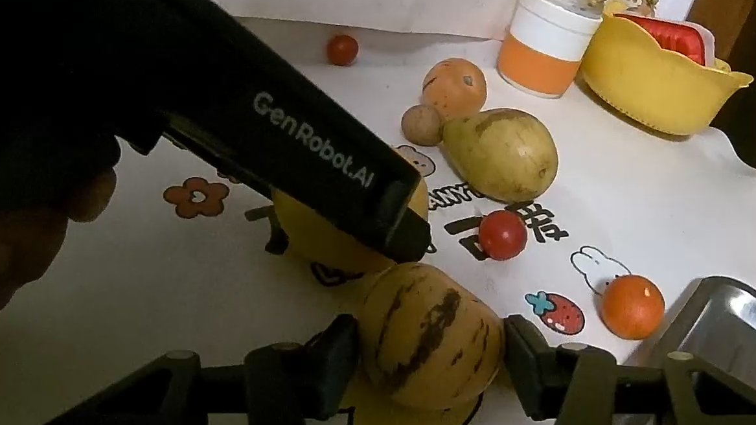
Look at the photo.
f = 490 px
Imagine walking toward the camera from a point far beyond both objects along its line of sight. Which would you reach first, the egg-shaped tan melon at pixel [431, 341] or the orange-and-white jar at pixel [549, 34]? The orange-and-white jar.
Filling the blank in 'the egg-shaped tan melon at pixel [431, 341] is to the ___ of the orange-and-white jar at pixel [549, 34]', which word makes it true, right or left? Left.
If one were laid flat on top of the other, which could end up completely hidden from above, the egg-shaped tan melon at pixel [431, 341] or the orange-and-white jar at pixel [549, 34]? The egg-shaped tan melon.
Would lifting the yellow bowl at pixel [661, 89] straight up in the picture leave it on the left side of the image? No.
Which side of the yellow bowl at pixel [661, 89] do I nudge, right or left, so it ends up farther from the middle of the image? Left.
Were both items moved onto the same ray from the camera without changing their distances, which would be the occluded one, the egg-shaped tan melon at pixel [431, 341] or the orange-and-white jar at pixel [549, 34]? The orange-and-white jar.
